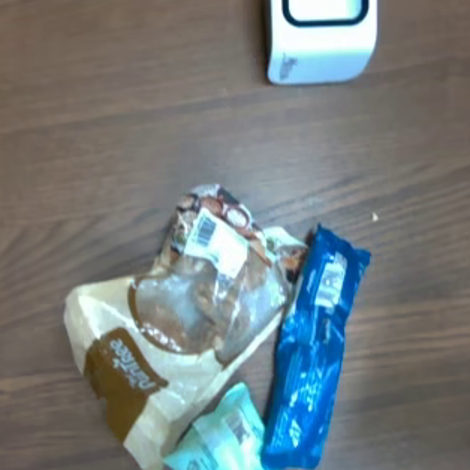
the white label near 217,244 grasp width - 33 mm.
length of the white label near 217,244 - 49 mm.
